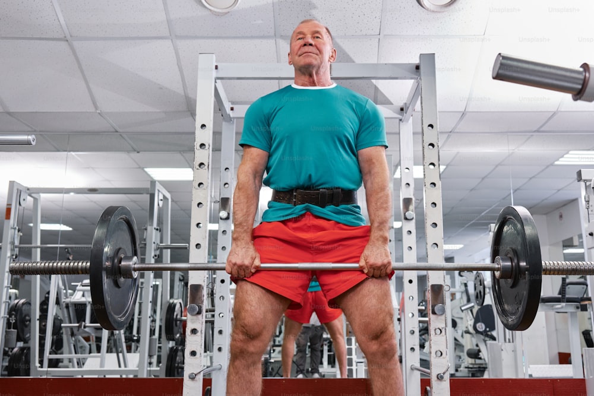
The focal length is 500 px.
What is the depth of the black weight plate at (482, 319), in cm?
614.1
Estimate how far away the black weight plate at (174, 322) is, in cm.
426.6
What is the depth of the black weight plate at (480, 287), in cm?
505.5
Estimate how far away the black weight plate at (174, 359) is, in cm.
459.4
